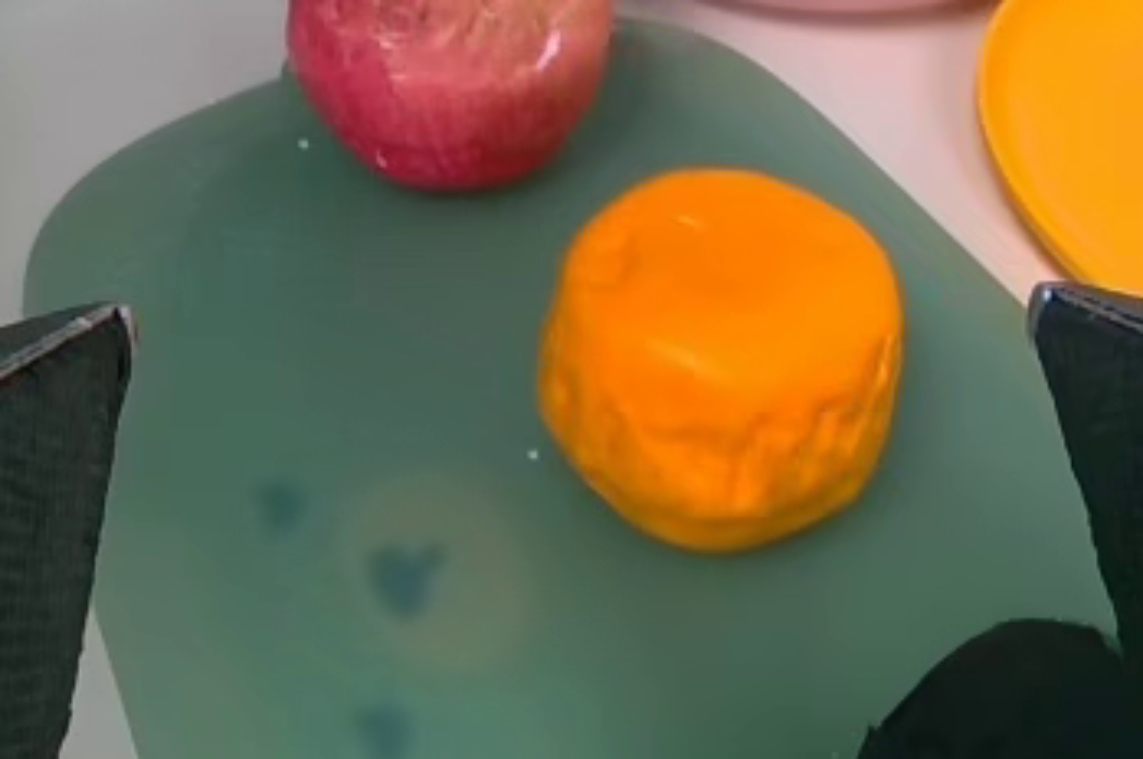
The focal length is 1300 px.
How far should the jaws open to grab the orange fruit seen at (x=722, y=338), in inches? Around 2.6 in, I'd say.
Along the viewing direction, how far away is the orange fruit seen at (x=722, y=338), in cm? Around 22.8 cm.
